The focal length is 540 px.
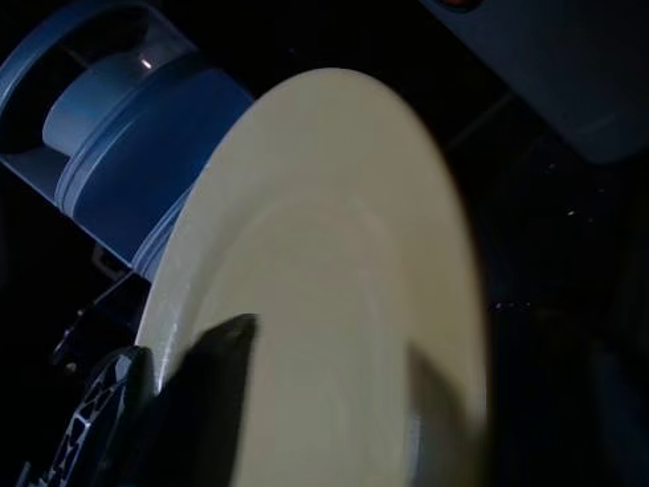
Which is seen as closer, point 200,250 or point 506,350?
point 506,350

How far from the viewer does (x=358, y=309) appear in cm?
14.8

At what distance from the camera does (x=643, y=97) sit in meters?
0.29

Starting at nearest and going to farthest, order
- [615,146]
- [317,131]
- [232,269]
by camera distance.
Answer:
[317,131] → [232,269] → [615,146]

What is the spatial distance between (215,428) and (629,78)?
30.6cm

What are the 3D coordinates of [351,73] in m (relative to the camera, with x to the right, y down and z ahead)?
(0.008, -0.050, 0.158)

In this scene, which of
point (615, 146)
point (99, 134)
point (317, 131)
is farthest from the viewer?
point (99, 134)

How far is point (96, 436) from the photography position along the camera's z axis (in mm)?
218

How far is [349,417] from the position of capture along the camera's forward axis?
0.14 m

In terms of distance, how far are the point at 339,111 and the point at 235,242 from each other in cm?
8.6

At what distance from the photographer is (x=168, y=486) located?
70 mm

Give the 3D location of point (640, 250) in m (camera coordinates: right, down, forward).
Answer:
(0.165, 0.004, 0.269)

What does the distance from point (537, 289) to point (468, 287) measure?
0.721 ft

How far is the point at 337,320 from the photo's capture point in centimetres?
15.6

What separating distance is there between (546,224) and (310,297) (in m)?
0.24

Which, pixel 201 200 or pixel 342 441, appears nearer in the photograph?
pixel 342 441

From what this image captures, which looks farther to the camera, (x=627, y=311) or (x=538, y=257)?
(x=538, y=257)

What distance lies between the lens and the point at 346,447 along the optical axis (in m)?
0.14

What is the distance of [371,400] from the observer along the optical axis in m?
0.14

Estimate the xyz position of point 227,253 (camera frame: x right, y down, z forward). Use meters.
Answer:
(-0.040, 0.004, 0.228)

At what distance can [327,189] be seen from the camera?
16.9 centimetres

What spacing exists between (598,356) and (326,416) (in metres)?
0.09

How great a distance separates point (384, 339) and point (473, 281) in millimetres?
34
